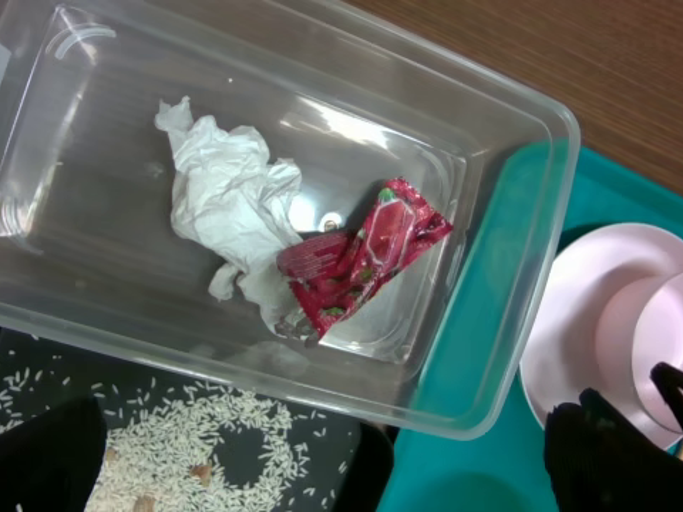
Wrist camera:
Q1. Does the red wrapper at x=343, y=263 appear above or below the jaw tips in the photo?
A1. Above.

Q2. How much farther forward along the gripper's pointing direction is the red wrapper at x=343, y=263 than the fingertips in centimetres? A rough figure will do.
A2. 19 centimetres.

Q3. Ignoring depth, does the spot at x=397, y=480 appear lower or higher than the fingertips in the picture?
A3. Lower.

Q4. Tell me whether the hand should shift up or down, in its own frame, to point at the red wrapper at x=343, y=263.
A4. Down.

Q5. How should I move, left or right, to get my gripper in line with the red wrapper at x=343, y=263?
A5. Right.

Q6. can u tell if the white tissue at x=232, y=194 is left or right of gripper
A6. Left.

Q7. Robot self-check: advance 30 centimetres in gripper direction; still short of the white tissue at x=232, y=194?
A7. No.

